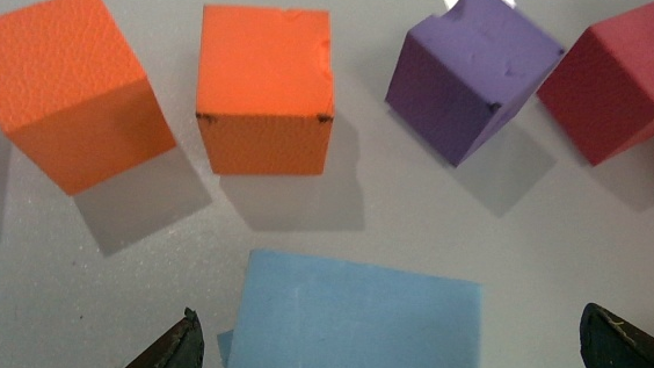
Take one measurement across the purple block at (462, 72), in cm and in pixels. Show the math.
True size ≈ 7.9 cm
Opposite edges: (411, 126), (519, 13)
Size in the image = √((519 − 411)² + (126 − 13)²) = 156 px
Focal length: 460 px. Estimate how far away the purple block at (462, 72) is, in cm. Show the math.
Depth = focal length × true size / size in the image = 460 × 7.9 / 156 = 23.3 cm
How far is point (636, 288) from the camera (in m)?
0.254
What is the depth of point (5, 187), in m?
0.232
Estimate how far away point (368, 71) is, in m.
0.282
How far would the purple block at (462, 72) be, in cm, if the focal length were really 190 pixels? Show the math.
Depth = focal length × true size / size in the image = 190 × 7.9 / 156 = 9.6 cm
